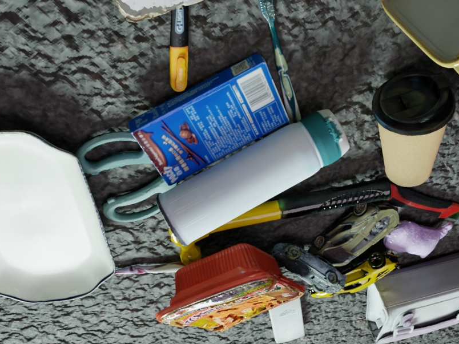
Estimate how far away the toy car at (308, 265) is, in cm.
77.9
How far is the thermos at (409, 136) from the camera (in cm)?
63.6
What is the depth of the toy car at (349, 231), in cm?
78.2
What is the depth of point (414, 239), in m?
0.805
